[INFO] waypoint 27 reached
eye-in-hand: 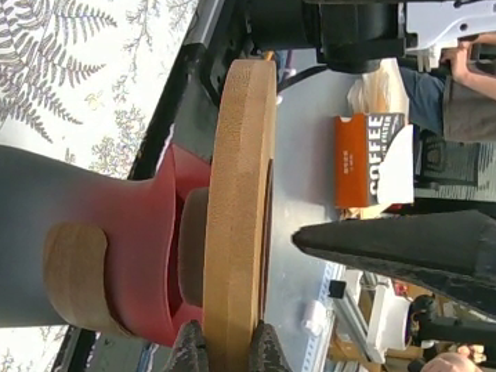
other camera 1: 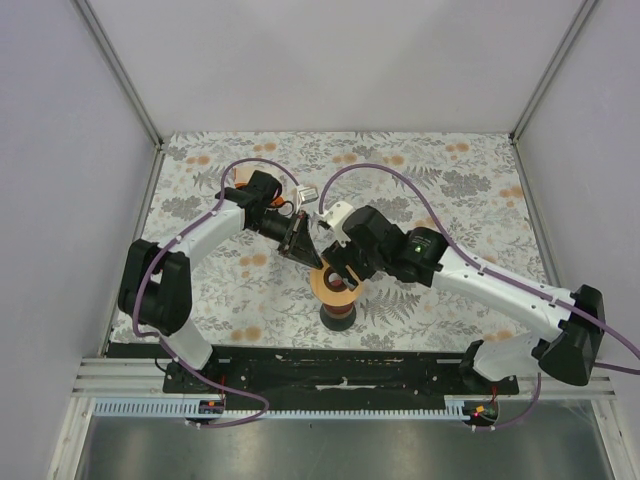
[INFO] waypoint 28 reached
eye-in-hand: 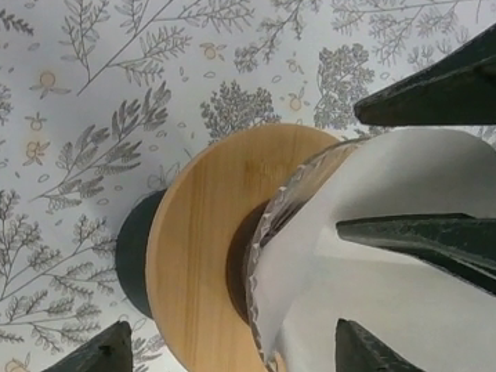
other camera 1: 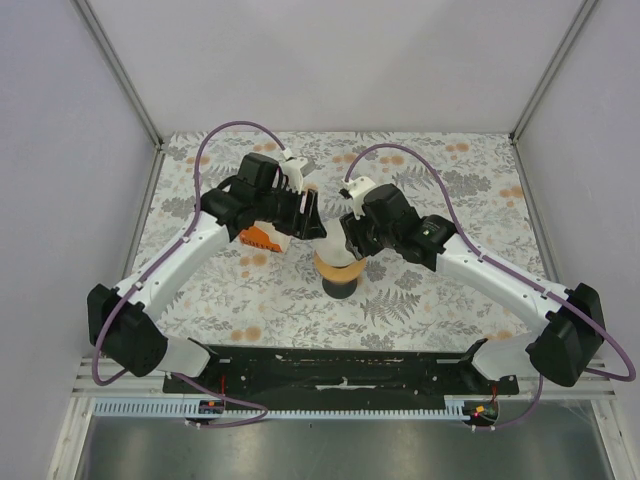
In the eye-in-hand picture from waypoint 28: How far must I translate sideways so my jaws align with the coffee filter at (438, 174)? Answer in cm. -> Right by 6.4cm.
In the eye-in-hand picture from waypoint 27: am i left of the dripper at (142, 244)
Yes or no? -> No.
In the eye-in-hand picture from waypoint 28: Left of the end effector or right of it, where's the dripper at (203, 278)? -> Left.
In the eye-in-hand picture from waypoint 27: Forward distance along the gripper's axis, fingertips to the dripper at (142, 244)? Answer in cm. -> 4.6cm.
